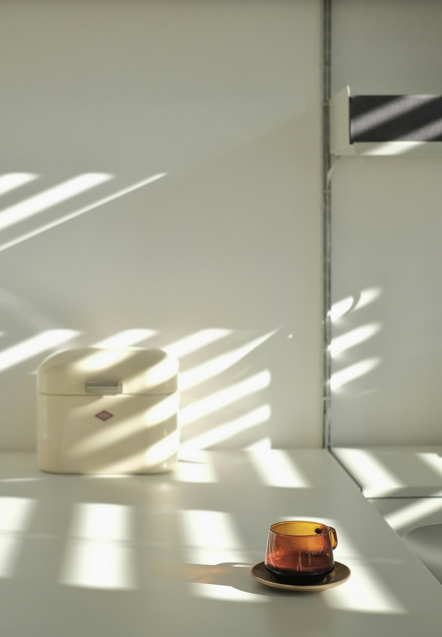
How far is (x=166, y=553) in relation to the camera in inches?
50.6

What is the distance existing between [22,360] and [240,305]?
65 cm

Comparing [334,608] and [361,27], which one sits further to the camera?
[361,27]

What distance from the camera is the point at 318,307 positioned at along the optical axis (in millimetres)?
2094

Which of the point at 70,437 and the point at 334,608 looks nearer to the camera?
the point at 334,608

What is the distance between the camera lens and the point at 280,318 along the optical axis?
209 centimetres

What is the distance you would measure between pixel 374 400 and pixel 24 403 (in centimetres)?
102

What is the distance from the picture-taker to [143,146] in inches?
79.7

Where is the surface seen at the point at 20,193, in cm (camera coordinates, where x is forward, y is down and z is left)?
(201, -35, 56)

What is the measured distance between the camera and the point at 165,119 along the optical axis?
2.02m

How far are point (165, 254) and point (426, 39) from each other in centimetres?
98

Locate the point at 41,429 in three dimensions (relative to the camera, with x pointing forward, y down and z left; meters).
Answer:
(1.82, 0.28, 0.46)

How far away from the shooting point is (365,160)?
2076mm

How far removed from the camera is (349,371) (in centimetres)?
211

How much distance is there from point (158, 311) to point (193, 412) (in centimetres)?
31

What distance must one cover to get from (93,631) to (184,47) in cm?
158

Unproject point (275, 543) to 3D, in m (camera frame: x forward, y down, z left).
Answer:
(1.12, 0.35, -0.09)

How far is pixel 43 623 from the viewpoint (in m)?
1.02

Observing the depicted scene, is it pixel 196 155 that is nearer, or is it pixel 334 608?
pixel 334 608

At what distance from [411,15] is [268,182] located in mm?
640

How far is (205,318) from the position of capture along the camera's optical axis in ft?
6.79
